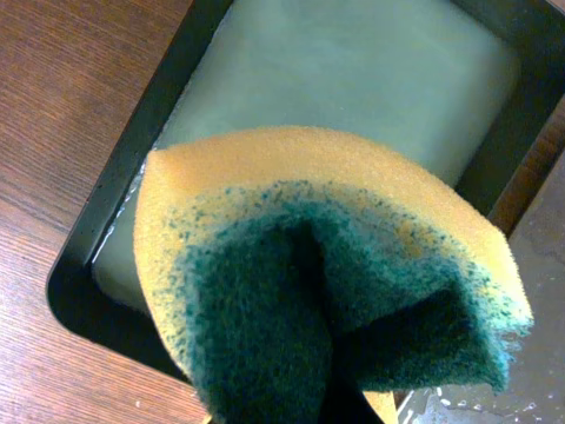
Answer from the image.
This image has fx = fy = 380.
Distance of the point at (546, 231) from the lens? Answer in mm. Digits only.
254
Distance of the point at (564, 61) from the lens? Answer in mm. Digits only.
204
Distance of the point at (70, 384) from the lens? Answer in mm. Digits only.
248
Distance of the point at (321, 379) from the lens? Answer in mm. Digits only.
66
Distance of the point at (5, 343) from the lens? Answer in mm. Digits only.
241
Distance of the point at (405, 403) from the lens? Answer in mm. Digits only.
265
